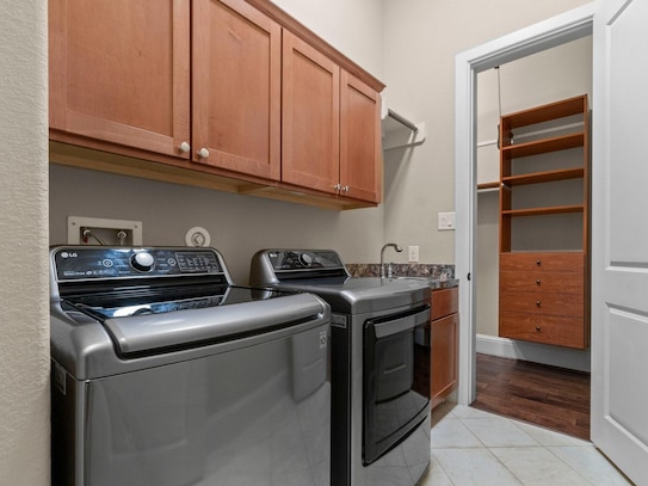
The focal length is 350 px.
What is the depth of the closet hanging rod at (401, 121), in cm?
251.0
